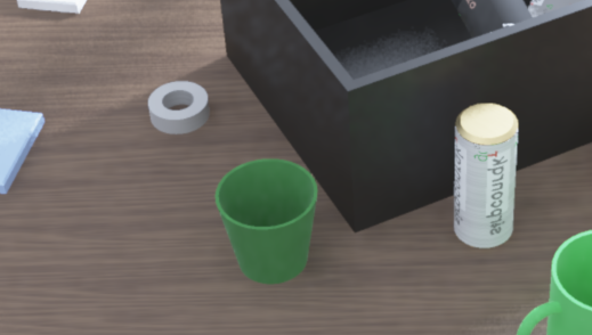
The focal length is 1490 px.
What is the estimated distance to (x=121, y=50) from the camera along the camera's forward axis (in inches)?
62.61

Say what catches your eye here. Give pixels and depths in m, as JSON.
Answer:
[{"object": "cup", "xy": [268, 205], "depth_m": 1.352}]

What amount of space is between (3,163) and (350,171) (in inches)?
13.92

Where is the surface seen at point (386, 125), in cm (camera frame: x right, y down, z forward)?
(7.9, -3.6, 130.0)

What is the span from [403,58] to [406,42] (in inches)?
1.06

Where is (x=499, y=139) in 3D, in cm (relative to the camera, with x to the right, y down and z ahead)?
(17.1, -2.4, 125.4)

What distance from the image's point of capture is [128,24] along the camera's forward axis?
5.327 feet

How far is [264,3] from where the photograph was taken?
4.558 ft

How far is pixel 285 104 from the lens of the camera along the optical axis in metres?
1.433

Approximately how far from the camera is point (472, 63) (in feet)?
4.261

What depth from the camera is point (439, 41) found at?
156.5cm

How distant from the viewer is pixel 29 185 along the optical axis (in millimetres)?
1444

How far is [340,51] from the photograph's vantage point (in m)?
1.562
